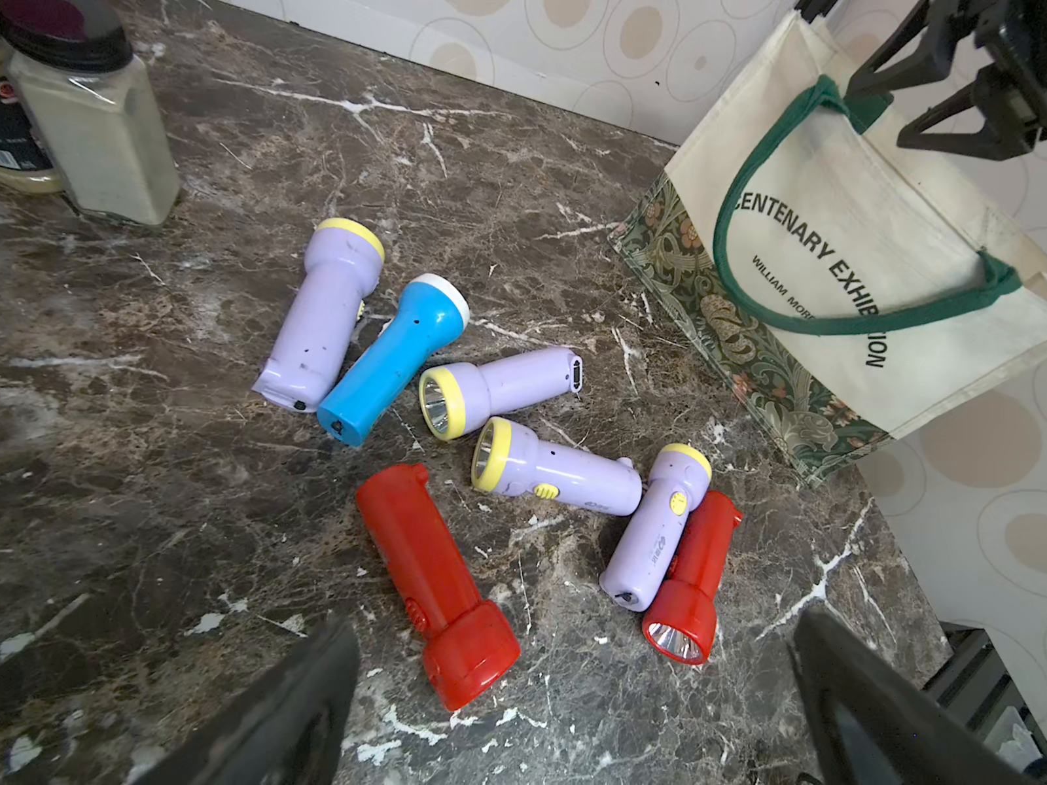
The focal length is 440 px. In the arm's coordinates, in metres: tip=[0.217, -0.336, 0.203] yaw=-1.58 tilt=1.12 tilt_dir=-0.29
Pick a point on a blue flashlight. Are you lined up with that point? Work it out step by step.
Blue flashlight: at (433, 314)
Where the gripper would land if lowered straight down: (402, 674)
Error right in the picture: about -0.027 m, after correcting for the viewing angle (in raw pixels, the point is right of the landing spot)
Error up in the picture: about 0.193 m
Picture right, in the arm's axes = (cos(yaw), sin(yaw)) = (cos(-1.58), sin(-1.58)) = (-0.009, -1.000)
Picture up, in the arm's axes = (-sin(yaw), cos(yaw)) = (1.000, -0.009)
Move = error right * picture right + error up * picture up = -0.027 * (-0.009, -1.000) + 0.193 * (1.000, -0.009) = (0.193, 0.025) m
Goal = tip + move = (0.217, -0.336) + (0.193, 0.025) = (0.410, -0.311) m
Length of the move = sqrt(0.193^2 + 0.025^2) = 0.195 m
Lined up (within 0.02 m)? 0.195 >= 0.02, so no
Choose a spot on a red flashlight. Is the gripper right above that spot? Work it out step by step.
Red flashlight: at (472, 649)
Where the gripper would land if lowered straight down: (402, 674)
Error right in the picture: about 0.025 m
Error up in the picture: about 0.009 m
Picture right, in the arm's axes = (cos(yaw), sin(yaw)) = (cos(-1.58), sin(-1.58)) = (-0.009, -1.000)
Picture up, in the arm's axes = (-sin(yaw), cos(yaw)) = (1.000, -0.009)
Move = error right * picture right + error up * picture up = 0.025 * (-0.009, -1.000) + 0.009 * (1.000, -0.009) = (0.009, -0.025) m
Goal = tip + move = (0.217, -0.336) + (0.009, -0.025) = (0.226, -0.361) m
Length of the move = sqrt(0.009^2 + (-0.025)^2) = 0.027 m
Lined up (within 0.02 m)? 0.027 >= 0.02, so no
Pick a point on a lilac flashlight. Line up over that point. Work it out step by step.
Lilac flashlight: at (634, 574)
Where the gripper would land if lowered straight down: (402, 674)
Error right in the picture: about 0.129 m
Error up in the picture: about 0.053 m
Picture right, in the arm's axes = (cos(yaw), sin(yaw)) = (cos(-1.58), sin(-1.58)) = (-0.009, -1.000)
Picture up, in the arm's axes = (-sin(yaw), cos(yaw)) = (1.000, -0.009)
Move = error right * picture right + error up * picture up = 0.129 * (-0.009, -1.000) + 0.053 * (1.000, -0.009) = (0.052, -0.129) m
Goal = tip + move = (0.217, -0.336) + (0.052, -0.129) = (0.269, -0.465) m
Length of the move = sqrt(0.052^2 + (-0.129)^2) = 0.139 m
Lined up to begin with (within 0.02 m)? 0.139 >= 0.02, so no
